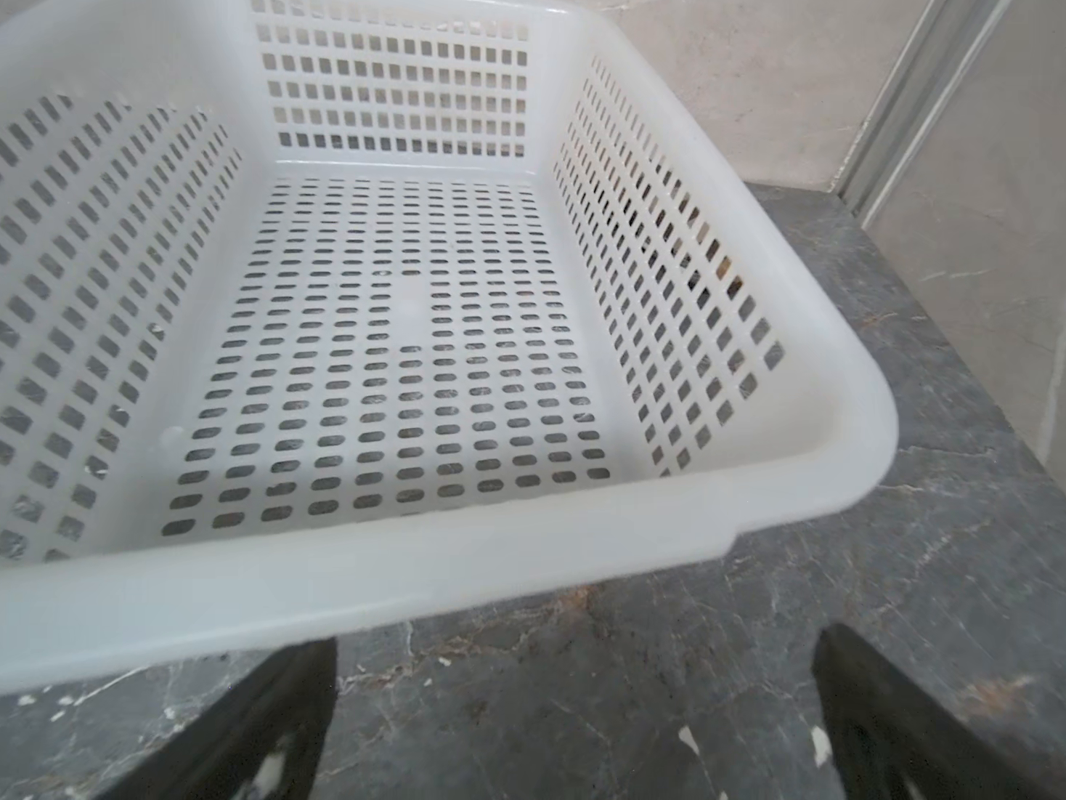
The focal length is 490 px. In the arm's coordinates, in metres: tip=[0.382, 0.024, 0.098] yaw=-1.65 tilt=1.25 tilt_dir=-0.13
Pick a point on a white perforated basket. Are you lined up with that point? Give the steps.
White perforated basket: at (375, 332)
Going straight down, the gripper lands at: (544, 739)
Offset right in the image ~ -0.097 m
Offset up in the image ~ 0.154 m
Image right, in the arm's axes = (cos(yaw), sin(yaw)) = (cos(-1.65), sin(-1.65)) = (-0.079, -0.997)
Image up, in the arm's axes = (-sin(yaw), cos(yaw)) = (0.997, -0.079)
Move = offset right * image right + offset up * image up = -0.097 * (-0.079, -0.997) + 0.154 * (0.997, -0.079) = (0.161, 0.085) m
Goal = tip + move = (0.382, 0.024) + (0.161, 0.085) = (0.543, 0.109) m
Distance to move = sqrt(0.161**2 + 0.085**2) = 0.182 m
Lined up (within 0.02 m)? 0.182 >= 0.02, so no
